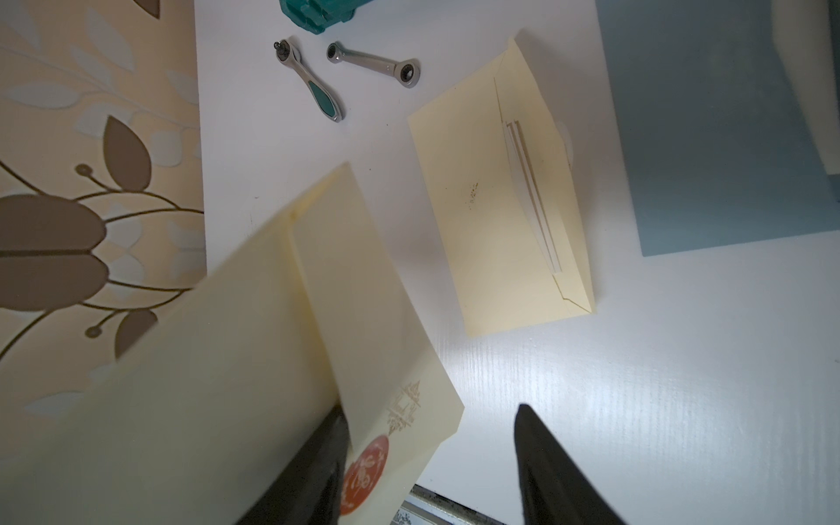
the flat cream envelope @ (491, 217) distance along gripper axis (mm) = 194
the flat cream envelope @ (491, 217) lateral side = right
